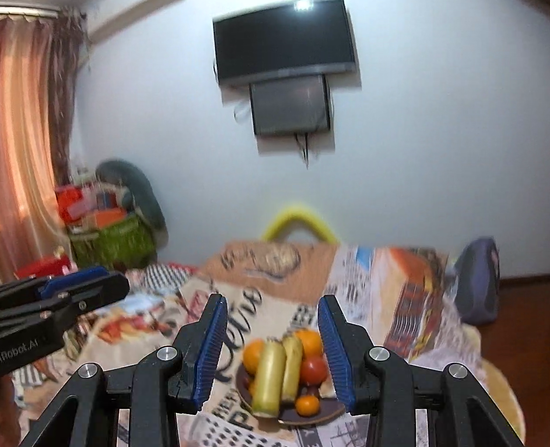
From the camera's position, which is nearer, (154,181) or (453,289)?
(453,289)

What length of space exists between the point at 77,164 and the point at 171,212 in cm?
93.1

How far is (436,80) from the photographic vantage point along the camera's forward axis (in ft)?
3.588

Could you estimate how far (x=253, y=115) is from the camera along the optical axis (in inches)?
52.14

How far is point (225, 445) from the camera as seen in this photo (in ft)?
0.888

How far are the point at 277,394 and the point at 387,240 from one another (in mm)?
1290

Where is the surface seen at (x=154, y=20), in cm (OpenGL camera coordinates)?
(-79.8, 139.0, -131.9)

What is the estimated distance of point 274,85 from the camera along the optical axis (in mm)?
1253

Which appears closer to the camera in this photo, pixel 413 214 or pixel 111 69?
pixel 413 214

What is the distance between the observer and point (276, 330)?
1.718 ft

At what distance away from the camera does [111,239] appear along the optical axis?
1.394 metres

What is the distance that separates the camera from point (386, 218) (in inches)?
54.78

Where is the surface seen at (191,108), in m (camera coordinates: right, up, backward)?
(-0.494, 0.689, -1.465)

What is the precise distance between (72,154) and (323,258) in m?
2.061

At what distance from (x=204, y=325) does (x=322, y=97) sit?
132.9cm

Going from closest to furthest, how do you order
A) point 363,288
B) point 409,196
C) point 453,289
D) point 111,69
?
point 363,288, point 453,289, point 409,196, point 111,69

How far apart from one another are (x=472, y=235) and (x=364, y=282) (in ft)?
3.812

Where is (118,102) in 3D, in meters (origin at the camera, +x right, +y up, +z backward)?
(-1.103, 0.879, -1.558)

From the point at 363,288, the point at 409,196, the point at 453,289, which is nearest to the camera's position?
the point at 363,288

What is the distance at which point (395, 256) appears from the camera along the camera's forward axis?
0.670 m

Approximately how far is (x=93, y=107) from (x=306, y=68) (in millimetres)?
1626

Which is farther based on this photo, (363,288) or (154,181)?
(154,181)

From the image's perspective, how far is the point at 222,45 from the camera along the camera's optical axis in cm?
123.7
